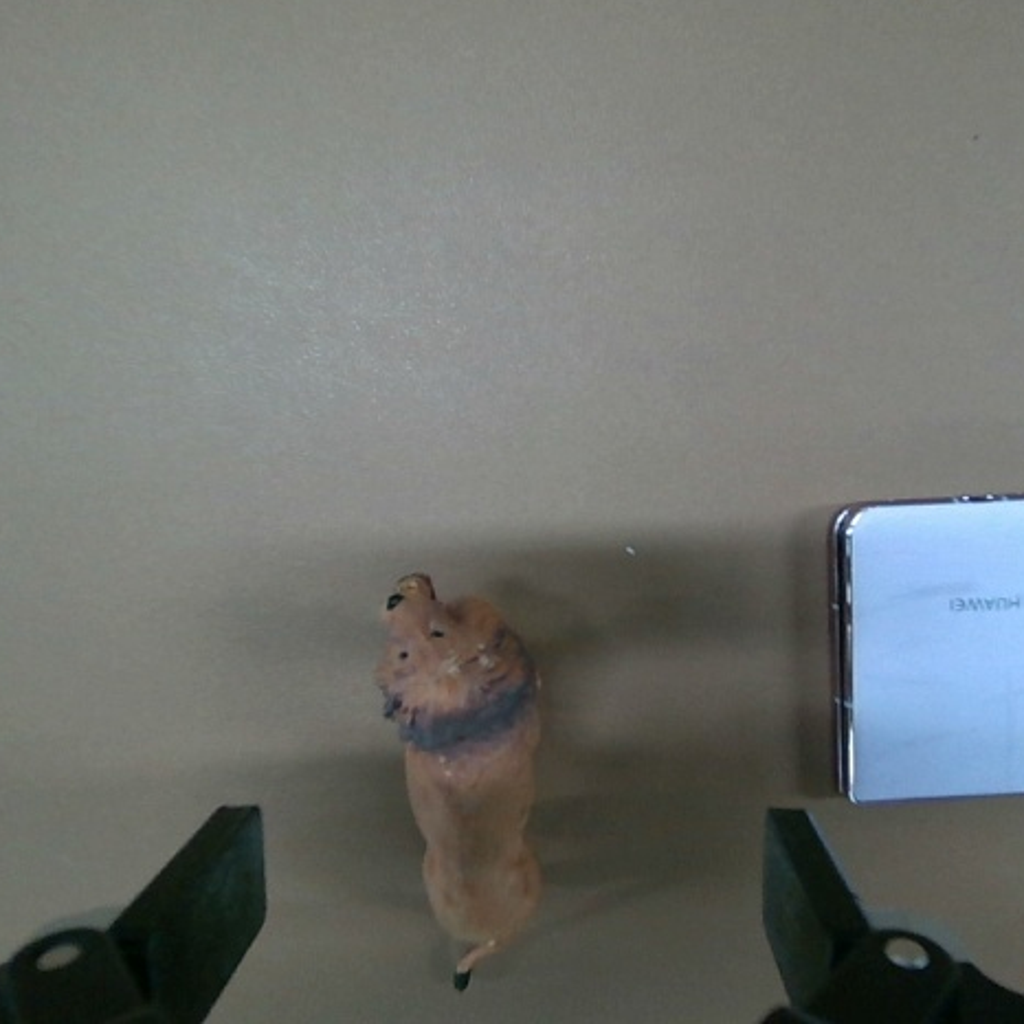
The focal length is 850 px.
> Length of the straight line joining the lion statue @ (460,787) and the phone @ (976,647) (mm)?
148 mm
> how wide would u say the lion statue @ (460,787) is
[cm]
3.0 cm
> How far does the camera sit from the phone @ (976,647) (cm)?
23.8 cm
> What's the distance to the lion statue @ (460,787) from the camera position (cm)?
19.1 cm
